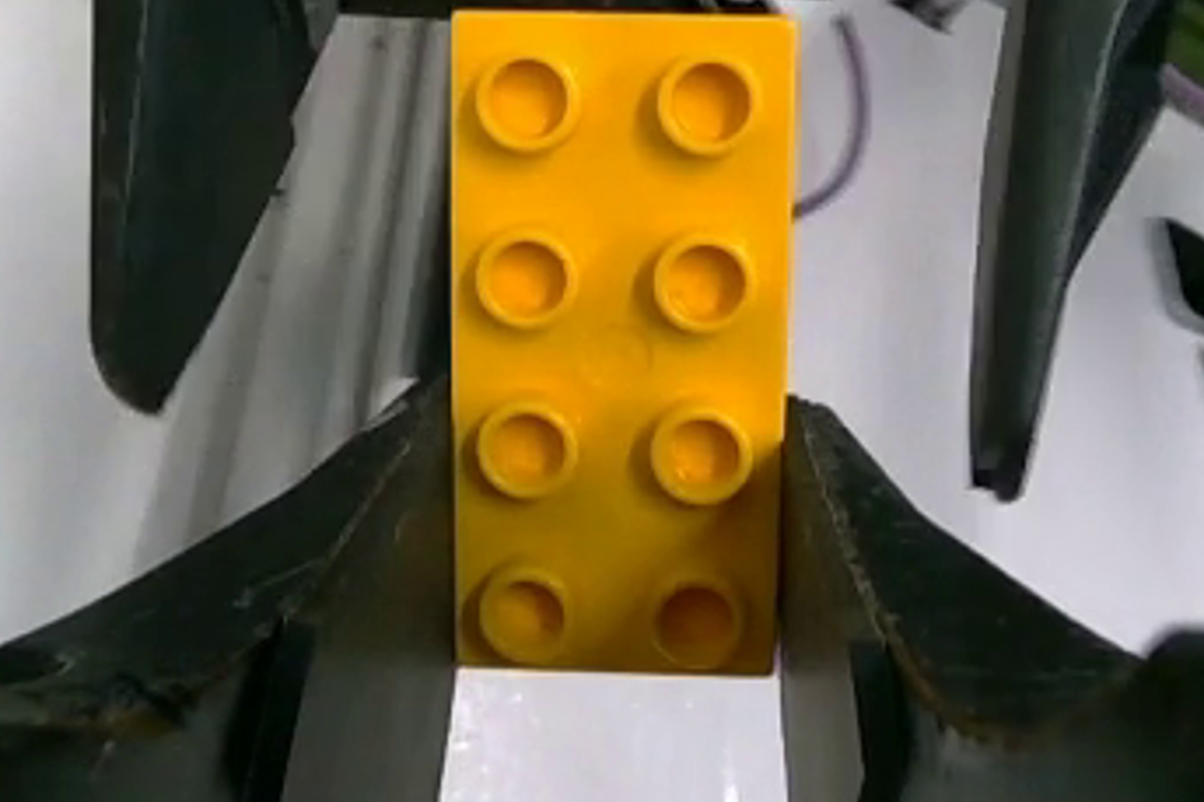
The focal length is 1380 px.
Which one is the better candidate to be covered up by placing the other over it, the yellow brick at pixel x=617, y=138 or the rounded yellow lego at pixel x=701, y=453? Return JSON. -> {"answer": "the rounded yellow lego"}
If a list named the rounded yellow lego at pixel x=701, y=453 as the bulky one and the yellow brick at pixel x=617, y=138 as the compact one, would the list contain an error? Return JSON. -> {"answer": "yes"}
